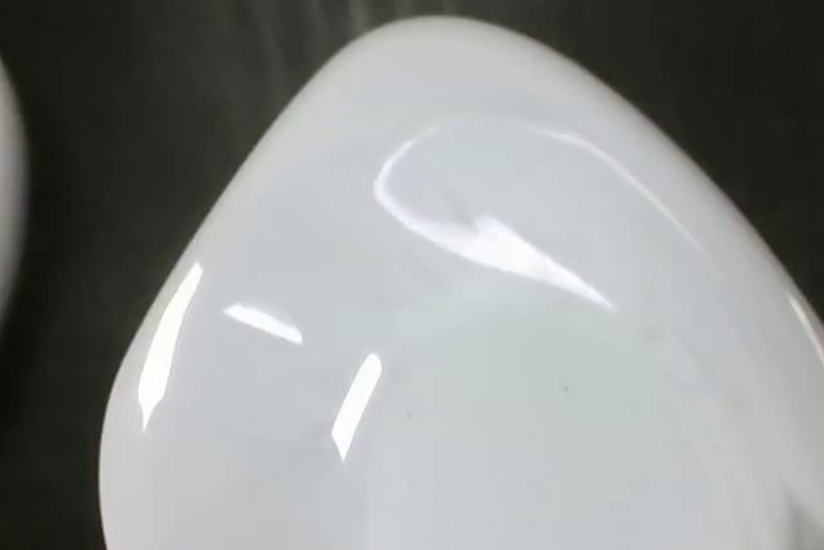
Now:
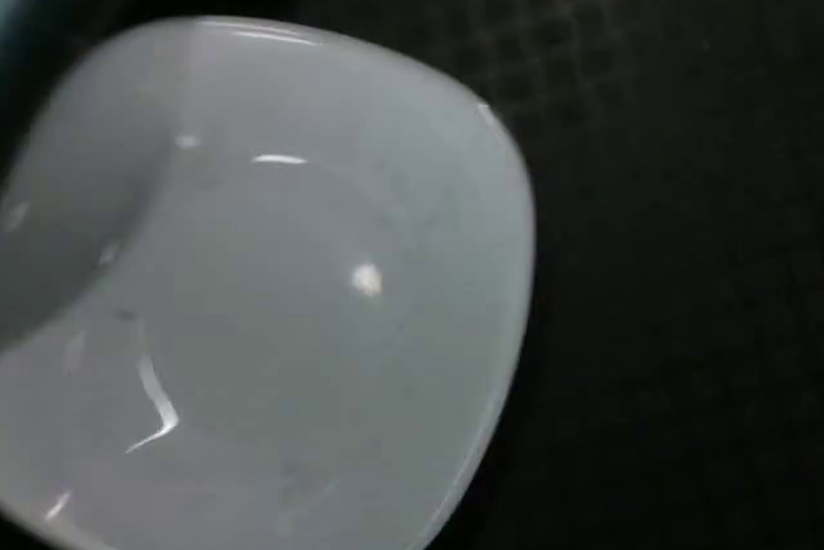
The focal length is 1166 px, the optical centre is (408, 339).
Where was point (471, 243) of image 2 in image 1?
out of view
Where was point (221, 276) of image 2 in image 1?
out of view
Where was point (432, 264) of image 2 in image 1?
out of view
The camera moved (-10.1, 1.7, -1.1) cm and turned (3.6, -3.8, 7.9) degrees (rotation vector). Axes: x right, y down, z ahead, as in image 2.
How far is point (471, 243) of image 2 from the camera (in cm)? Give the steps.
Match in image 1: out of view, so can't triangulate
Estimated depth ~ 27.8 cm
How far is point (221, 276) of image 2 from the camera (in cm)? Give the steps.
Match in image 1: out of view, so can't triangulate
Estimated depth ~ 30.0 cm
